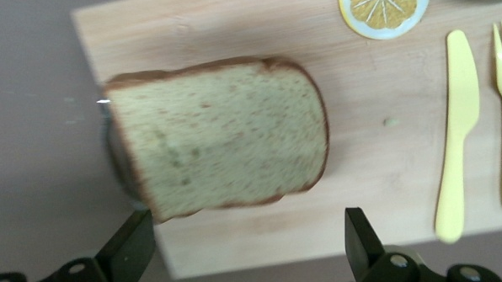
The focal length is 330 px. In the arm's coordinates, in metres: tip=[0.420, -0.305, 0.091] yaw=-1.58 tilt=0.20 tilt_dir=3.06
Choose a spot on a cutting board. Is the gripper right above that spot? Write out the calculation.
Cutting board: at (382, 88)
Where the gripper would land: (256, 146)
Error right in the picture ≈ 0.091 m
Error up in the picture ≈ 0.038 m
Picture right, in the arm's axes = (cos(yaw), sin(yaw)) = (cos(-1.58), sin(-1.58)) = (-0.009, -1.000)
Picture up, in the arm's axes = (-sin(yaw), cos(yaw)) = (1.000, -0.009)
Move = error right × picture right + error up × picture up = 0.091 × (-0.009, -1.000) + 0.038 × (1.000, -0.009) = (0.037, -0.091) m
New position = tip + move = (0.420, -0.305) + (0.037, -0.091) = (0.457, -0.396) m
Length of the move = √(0.037² + (-0.091)²) = 0.098 m
Lined up (within 0.02 m)? 0.098 ≥ 0.02, so no
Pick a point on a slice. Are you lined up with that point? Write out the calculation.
Slice: at (229, 133)
Where the gripper would land: (256, 146)
Error right in the picture ≈ -0.019 m
Error up in the picture ≈ 0.010 m
Picture right, in the arm's axes = (cos(yaw), sin(yaw)) = (cos(-1.58), sin(-1.58)) = (-0.009, -1.000)
Picture up, in the arm's axes = (-sin(yaw), cos(yaw)) = (1.000, -0.009)
Move = error right × picture right + error up × picture up = -0.019 × (-0.009, -1.000) + 0.010 × (1.000, -0.009) = (0.010, 0.019) m
New position = tip + move = (0.420, -0.305) + (0.010, 0.019) = (0.430, -0.286) m
Length of the move = √(0.010² + 0.019²) = 0.021 m
Lined up (within 0.02 m)? 0.021 ≥ 0.02, so no
